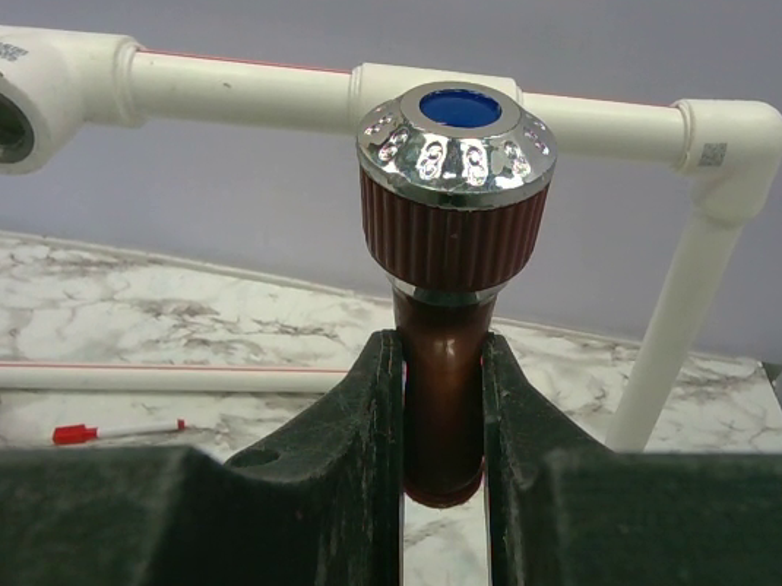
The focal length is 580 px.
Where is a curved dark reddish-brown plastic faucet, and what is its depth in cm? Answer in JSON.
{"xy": [456, 161], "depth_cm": 9.6}
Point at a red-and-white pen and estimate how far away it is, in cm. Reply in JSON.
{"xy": [73, 434], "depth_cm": 50.3}
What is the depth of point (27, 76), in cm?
17.9
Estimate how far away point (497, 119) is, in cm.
10.6
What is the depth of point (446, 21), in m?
0.543
